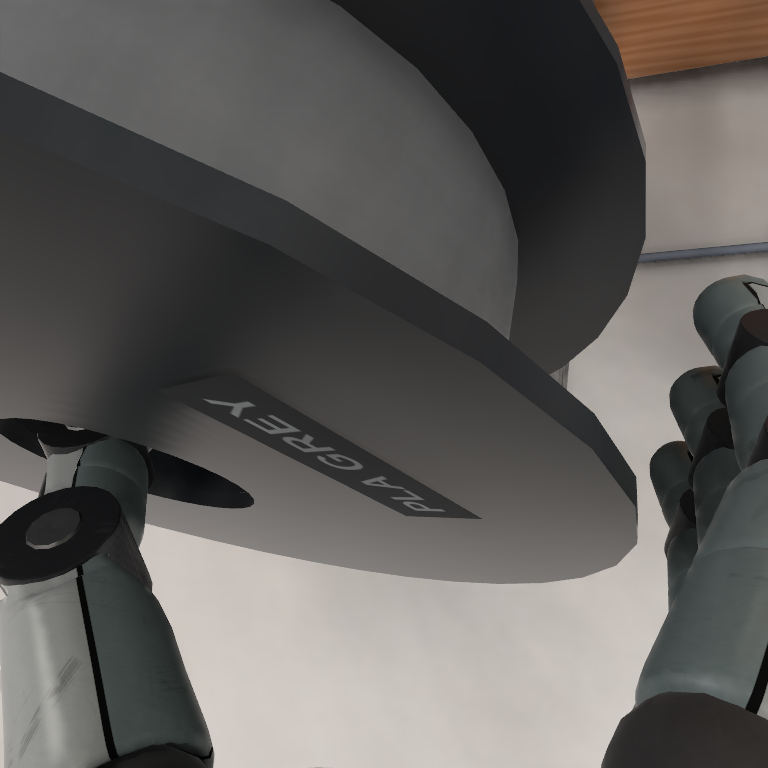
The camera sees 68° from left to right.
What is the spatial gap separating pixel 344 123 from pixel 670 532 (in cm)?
9.7

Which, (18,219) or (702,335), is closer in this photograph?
(18,219)

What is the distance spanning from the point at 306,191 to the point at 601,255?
0.242 ft

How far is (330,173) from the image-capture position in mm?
76

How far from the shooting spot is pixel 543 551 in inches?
4.26

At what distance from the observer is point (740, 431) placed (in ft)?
0.25

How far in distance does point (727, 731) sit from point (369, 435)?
0.04 metres

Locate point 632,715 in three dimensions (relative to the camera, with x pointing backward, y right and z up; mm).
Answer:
(-44, 19, -26)

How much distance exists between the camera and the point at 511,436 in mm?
61

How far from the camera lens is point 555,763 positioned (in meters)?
0.37

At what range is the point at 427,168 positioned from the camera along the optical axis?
0.293 ft

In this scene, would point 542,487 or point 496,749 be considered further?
point 496,749

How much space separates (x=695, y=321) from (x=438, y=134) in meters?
0.06

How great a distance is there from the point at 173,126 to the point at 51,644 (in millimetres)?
62

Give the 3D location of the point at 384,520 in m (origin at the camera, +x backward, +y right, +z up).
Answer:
(-0.114, 0.000, -0.027)

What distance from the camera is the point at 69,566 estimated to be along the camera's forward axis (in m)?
0.08

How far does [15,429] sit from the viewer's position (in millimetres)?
124

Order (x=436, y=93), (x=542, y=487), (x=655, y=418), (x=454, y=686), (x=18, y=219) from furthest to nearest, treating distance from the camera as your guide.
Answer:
(x=655, y=418) → (x=454, y=686) → (x=436, y=93) → (x=542, y=487) → (x=18, y=219)

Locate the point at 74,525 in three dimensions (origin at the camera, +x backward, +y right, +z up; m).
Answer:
(-0.081, -0.044, -0.020)

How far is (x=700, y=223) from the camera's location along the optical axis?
51.9 centimetres

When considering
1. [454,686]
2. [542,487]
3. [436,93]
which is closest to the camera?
[542,487]

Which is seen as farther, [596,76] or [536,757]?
[536,757]

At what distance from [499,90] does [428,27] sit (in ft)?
0.05
